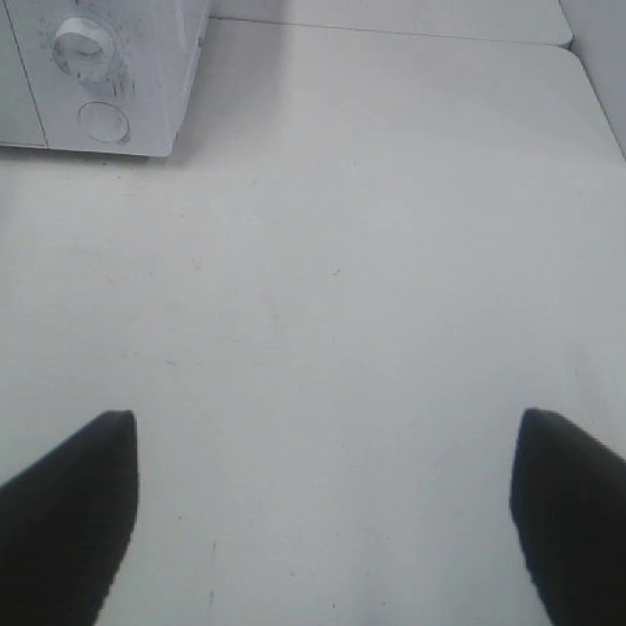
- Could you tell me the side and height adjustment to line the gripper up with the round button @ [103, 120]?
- 15.8 cm to the left, 1.5 cm up
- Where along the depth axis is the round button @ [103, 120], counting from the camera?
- approximately 48.4 cm
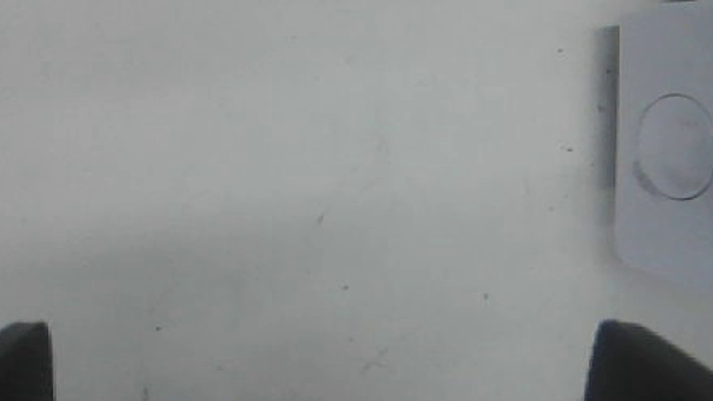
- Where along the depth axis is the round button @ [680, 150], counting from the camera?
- approximately 27.7 cm
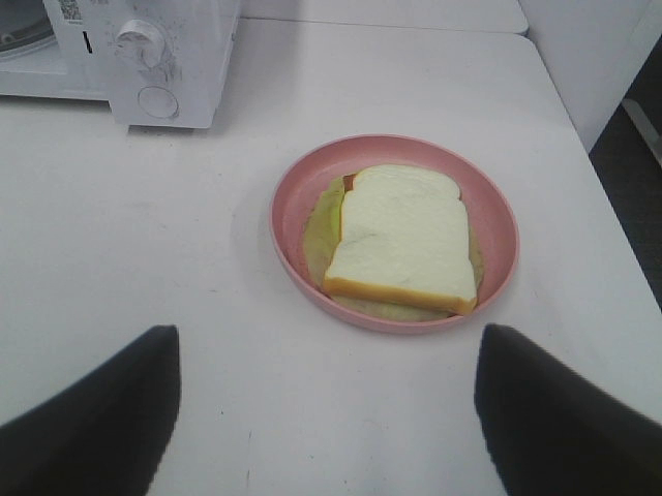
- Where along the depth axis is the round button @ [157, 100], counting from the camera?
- approximately 48.8 cm
